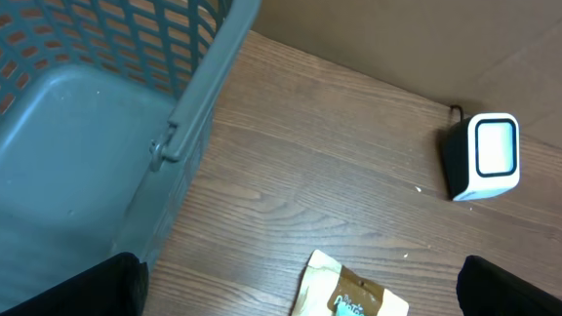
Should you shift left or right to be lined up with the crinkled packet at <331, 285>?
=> right
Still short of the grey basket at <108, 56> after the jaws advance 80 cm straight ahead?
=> Nope.
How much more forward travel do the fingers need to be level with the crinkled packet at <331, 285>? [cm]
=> 23.1
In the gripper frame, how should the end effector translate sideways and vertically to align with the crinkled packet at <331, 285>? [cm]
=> right by 4.7; down by 26.0
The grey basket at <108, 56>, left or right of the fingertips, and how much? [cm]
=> left by 23.0
